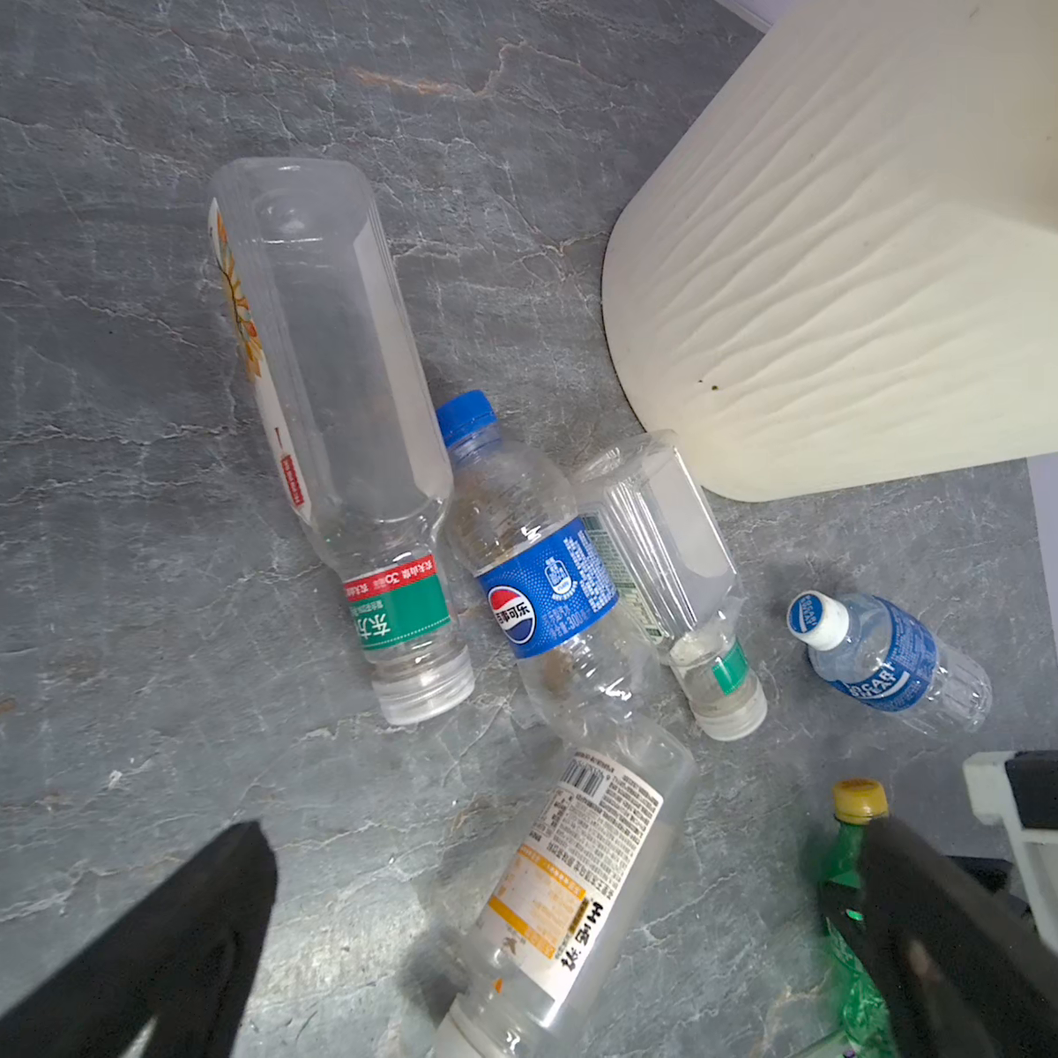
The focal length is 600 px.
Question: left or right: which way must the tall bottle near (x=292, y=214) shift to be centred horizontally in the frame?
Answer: Right.

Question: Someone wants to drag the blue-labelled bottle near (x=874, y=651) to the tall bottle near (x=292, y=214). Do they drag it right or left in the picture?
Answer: Left.

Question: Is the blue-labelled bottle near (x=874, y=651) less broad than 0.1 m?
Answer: Yes.

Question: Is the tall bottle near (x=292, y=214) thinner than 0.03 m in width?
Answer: No.

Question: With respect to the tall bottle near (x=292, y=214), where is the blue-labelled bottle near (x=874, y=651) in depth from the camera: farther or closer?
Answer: Farther.

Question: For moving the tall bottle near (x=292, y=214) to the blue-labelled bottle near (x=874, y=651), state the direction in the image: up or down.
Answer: Down.

